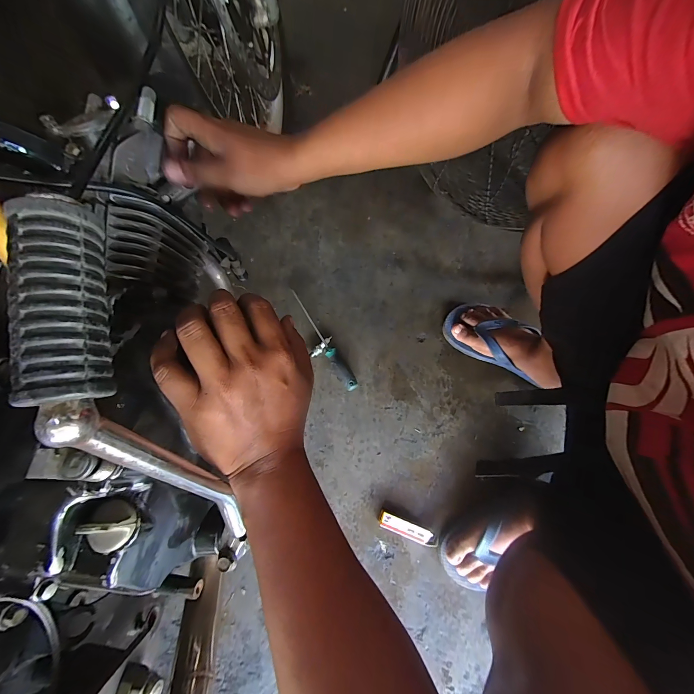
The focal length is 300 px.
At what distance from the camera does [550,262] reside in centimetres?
30.5

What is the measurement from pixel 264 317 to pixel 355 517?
0.442m

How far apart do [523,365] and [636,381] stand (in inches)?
12.82

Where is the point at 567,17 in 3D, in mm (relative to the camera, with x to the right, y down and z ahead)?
(153, -228, 210)

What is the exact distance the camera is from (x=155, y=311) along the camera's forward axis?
25.1 centimetres

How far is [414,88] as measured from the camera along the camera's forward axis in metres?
0.261

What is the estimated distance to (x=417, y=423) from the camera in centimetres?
56.8

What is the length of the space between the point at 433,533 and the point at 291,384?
44.9 centimetres

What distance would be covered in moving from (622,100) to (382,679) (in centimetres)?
39.0

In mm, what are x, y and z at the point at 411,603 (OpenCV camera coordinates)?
(106, 420, 497)

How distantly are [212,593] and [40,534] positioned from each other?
0.722ft

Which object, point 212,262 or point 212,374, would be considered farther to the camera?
point 212,262

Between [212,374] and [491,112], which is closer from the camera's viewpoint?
[212,374]

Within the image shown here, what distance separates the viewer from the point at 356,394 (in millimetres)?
576

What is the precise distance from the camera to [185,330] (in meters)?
0.189

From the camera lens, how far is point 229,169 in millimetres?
290

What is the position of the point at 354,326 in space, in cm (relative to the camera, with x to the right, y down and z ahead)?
(1.4, -4.1, 61.4)

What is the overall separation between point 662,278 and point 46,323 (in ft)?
1.130

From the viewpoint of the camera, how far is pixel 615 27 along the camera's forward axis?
185 mm

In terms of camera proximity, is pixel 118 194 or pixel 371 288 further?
pixel 371 288

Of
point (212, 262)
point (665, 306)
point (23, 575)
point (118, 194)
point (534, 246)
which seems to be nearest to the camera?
point (23, 575)

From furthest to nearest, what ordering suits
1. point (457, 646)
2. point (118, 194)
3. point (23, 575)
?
point (457, 646) → point (118, 194) → point (23, 575)

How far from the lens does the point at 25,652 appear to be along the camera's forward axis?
0.665ft
